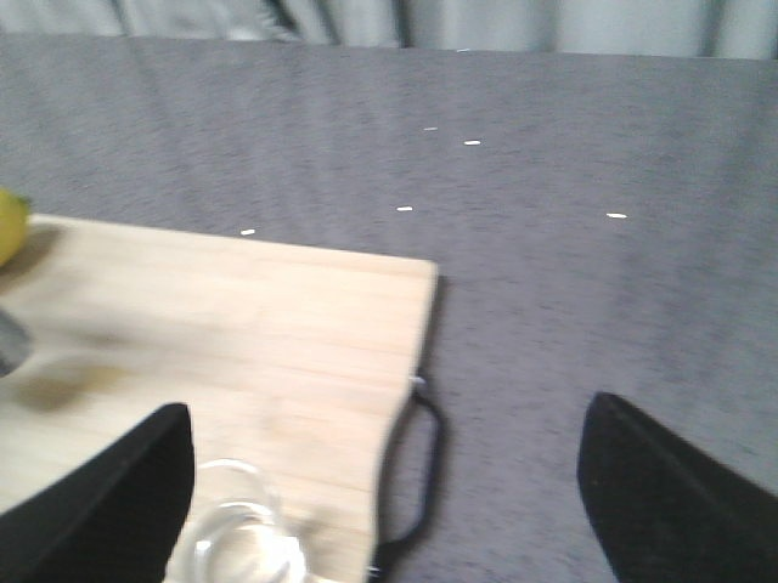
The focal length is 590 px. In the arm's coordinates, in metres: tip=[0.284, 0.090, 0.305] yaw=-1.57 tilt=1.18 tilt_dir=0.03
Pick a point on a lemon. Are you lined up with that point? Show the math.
Lemon: pixel (15, 207)
Where the gripper would land if it went straight down: below the image
Gap right in the image ≈ -0.251 m
Gap up in the image ≈ 0.260 m
Image right, in the arm's axes = (cos(yaw), sin(yaw)) = (cos(-1.57), sin(-1.57)) = (0.001, -1.000)
Image up, in the arm's axes = (-sin(yaw), cos(yaw)) = (1.000, 0.001)
Move = gap right × image right + gap up × image up = -0.251 × (0.001, -1.000) + 0.260 × (1.000, 0.001) = (0.260, 0.251) m
Goal = tip + move = (0.284, 0.090) + (0.260, 0.251) = (0.544, 0.341) m
Distance to move = √(0.260² + 0.251²) = 0.361 m
Lined up (within 0.02 m)? 0.361 ≥ 0.02, so no
